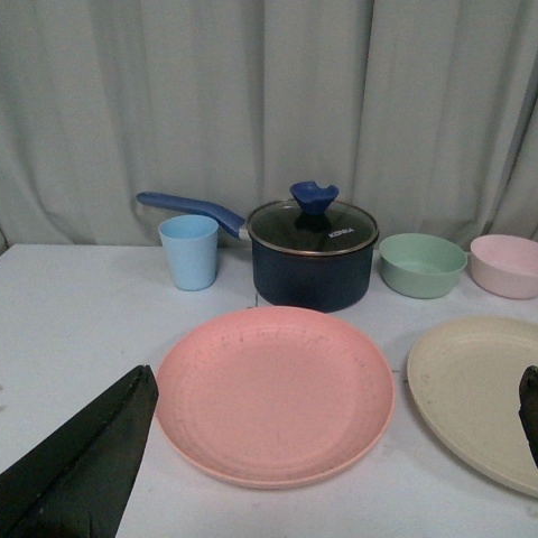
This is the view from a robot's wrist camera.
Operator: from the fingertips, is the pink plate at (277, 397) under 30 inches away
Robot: Yes
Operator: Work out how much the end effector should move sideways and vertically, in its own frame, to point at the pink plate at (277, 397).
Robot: Left by 0.7 inches and down by 10.2 inches
